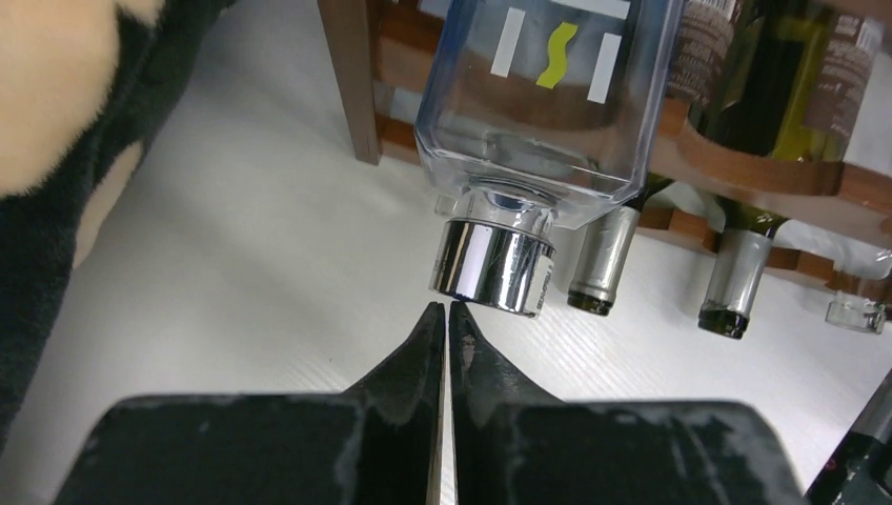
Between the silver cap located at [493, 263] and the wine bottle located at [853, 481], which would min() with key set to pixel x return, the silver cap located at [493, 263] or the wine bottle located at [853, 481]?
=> the silver cap
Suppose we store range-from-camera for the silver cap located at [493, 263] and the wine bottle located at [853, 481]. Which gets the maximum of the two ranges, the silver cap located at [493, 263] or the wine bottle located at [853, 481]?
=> the wine bottle
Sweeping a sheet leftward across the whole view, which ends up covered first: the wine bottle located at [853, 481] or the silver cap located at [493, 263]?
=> the wine bottle
